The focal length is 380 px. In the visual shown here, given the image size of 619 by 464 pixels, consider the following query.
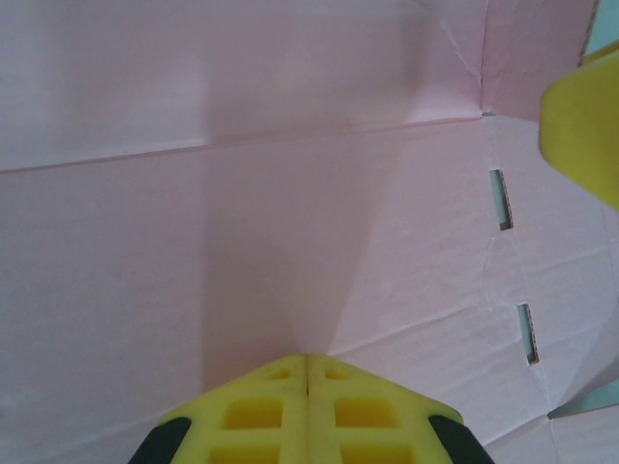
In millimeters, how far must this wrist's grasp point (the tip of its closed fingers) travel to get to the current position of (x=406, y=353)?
32

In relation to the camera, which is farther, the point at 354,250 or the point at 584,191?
the point at 584,191

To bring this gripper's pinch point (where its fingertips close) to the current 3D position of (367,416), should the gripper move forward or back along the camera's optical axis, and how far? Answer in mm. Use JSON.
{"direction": "back", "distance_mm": 21}

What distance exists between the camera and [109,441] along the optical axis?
0.260 feet

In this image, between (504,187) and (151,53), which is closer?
(151,53)

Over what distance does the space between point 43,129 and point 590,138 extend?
0.335 ft

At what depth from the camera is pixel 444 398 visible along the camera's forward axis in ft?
0.365

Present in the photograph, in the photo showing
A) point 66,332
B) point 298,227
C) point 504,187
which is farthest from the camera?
point 504,187

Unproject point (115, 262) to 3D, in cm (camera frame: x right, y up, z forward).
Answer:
(-4.1, -0.6, 8.2)

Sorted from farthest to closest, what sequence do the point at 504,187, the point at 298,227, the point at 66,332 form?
the point at 504,187 → the point at 298,227 → the point at 66,332

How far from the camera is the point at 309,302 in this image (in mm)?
97

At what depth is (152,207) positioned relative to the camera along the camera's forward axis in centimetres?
8.5

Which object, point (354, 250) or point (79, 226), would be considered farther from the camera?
point (354, 250)

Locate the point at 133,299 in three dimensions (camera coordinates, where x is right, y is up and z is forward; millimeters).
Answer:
(-37, -14, 82)

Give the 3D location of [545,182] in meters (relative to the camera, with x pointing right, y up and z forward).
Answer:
(0.085, 0.018, 0.133)

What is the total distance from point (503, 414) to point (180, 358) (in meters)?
0.102

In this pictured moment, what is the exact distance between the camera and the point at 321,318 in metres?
0.098

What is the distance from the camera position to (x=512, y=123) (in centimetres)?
12.8

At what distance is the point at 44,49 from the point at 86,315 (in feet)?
0.185

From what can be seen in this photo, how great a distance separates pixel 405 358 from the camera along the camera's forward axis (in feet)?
0.351

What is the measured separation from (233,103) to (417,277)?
0.069 m

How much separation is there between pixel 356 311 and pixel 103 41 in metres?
0.088

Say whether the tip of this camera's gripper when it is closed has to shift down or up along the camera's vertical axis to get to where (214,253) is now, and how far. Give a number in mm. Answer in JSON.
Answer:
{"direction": "up", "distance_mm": 30}

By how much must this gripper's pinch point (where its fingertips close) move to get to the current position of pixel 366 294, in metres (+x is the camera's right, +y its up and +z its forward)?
(0.016, 0.019, 0.011)

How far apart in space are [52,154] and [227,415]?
0.208 feet

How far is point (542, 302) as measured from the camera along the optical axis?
0.129 meters

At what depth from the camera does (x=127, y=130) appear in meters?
0.084
